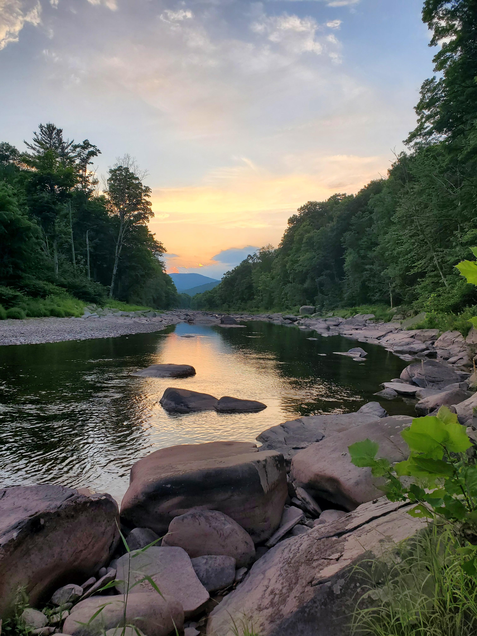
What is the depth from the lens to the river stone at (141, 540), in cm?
307.0
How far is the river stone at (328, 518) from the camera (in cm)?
344.9
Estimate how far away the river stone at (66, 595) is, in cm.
238.9
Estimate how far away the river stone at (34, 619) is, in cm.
212.1
